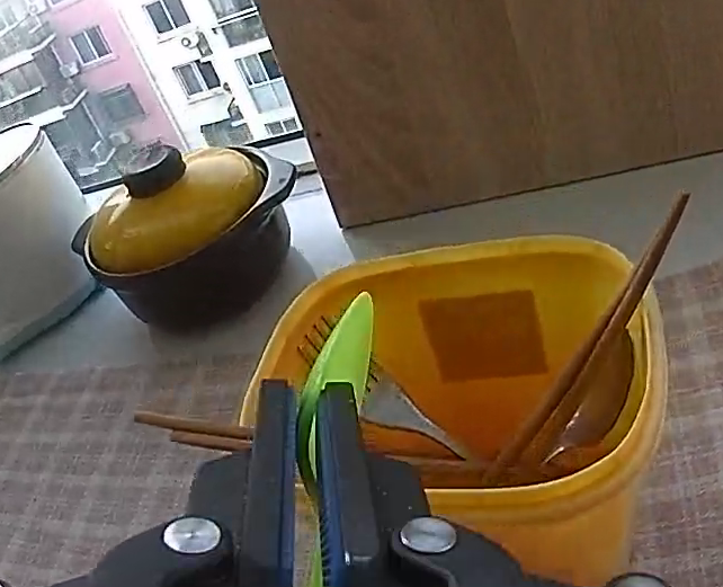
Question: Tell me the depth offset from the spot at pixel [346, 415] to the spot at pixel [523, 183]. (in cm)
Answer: about 41.2 centimetres

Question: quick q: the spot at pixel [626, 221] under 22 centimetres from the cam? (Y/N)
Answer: N

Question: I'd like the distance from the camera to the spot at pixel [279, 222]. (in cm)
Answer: about 53.1 centimetres

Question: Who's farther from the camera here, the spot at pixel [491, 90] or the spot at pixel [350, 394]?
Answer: the spot at pixel [491, 90]

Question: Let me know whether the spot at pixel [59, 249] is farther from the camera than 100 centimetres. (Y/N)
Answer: N

